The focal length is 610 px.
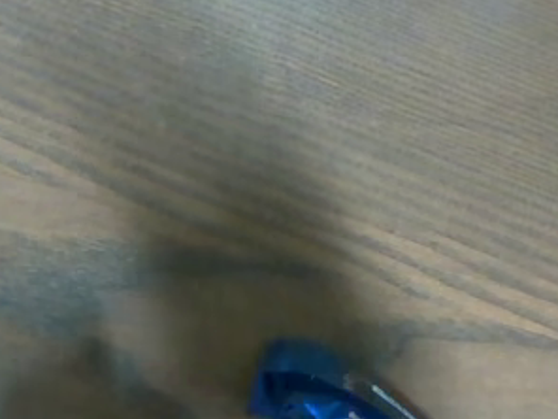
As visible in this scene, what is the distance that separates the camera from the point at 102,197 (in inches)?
8.10

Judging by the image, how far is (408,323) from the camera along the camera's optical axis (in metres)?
0.217

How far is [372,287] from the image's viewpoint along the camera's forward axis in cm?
21.9

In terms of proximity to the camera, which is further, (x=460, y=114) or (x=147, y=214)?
(x=460, y=114)

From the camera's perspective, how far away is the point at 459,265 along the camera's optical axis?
0.232 metres

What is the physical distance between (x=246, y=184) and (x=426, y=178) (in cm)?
7.3

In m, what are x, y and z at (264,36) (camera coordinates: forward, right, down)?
(0.248, -0.006, -0.070)

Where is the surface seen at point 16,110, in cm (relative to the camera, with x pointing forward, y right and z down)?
(20.9, -9.1, -3.4)

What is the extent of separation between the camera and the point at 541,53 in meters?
0.286

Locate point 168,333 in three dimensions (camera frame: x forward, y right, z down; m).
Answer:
(0.194, -0.035, 0.040)

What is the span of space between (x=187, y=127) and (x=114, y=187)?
0.117 feet

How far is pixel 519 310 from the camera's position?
231mm

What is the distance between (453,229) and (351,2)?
10.8cm

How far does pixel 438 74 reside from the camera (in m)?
0.265

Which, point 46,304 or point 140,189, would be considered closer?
point 46,304

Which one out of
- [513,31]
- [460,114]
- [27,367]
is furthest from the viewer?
[513,31]

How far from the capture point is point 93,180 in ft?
0.678

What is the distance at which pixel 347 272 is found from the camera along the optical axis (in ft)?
0.718

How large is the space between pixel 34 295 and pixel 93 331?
0.021 metres

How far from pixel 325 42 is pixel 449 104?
5.8 centimetres

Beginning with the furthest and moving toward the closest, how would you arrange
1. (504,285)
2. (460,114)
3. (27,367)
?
(460,114) → (504,285) → (27,367)

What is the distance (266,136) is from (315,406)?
100 millimetres

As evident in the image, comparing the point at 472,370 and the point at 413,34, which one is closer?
the point at 472,370
